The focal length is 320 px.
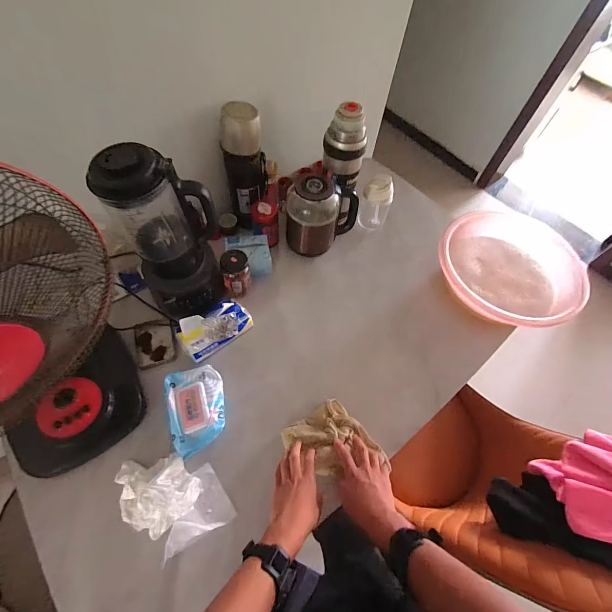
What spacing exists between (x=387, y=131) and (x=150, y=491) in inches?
99.40

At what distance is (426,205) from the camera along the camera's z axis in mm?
1054

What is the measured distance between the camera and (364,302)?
870 millimetres

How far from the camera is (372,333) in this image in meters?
0.830

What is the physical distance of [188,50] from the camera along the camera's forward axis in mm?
684

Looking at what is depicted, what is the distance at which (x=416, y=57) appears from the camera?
1.975 m

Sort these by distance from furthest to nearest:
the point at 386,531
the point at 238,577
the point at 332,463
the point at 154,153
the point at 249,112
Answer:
the point at 249,112 > the point at 332,463 > the point at 154,153 > the point at 386,531 > the point at 238,577

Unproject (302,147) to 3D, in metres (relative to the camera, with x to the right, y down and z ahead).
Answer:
(-0.014, -0.723, 1.459)

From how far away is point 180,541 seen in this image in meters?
0.553

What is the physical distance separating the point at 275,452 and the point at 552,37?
85.47 inches

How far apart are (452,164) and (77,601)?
267.1 cm

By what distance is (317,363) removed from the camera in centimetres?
81.8

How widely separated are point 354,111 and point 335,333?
54.2 centimetres

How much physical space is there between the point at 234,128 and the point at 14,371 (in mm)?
618

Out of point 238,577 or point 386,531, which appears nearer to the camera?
point 238,577

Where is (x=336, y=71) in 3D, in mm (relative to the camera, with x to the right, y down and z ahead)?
(126, -967, 1317)

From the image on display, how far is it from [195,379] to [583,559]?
0.755 metres

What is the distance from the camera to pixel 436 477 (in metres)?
0.936

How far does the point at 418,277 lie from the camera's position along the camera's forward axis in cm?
88.8

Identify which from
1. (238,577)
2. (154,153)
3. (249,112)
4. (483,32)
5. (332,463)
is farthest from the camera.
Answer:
(483,32)

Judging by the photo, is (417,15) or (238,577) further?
(417,15)

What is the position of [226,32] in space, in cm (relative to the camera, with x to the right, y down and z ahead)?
(-17.8, -61.2, 71.3)
